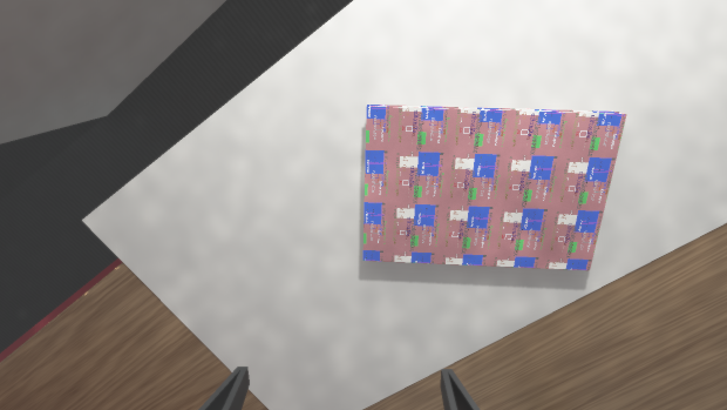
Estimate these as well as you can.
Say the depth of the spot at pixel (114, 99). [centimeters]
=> Approx. 116.5 centimeters
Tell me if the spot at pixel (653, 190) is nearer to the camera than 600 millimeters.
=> Yep
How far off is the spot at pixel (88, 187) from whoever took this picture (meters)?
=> Approx. 1.327 meters
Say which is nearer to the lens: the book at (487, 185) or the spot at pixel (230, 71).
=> The book at (487, 185)
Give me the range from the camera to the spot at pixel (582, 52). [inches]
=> Approx. 15.4 inches
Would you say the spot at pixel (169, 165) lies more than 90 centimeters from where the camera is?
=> Nope
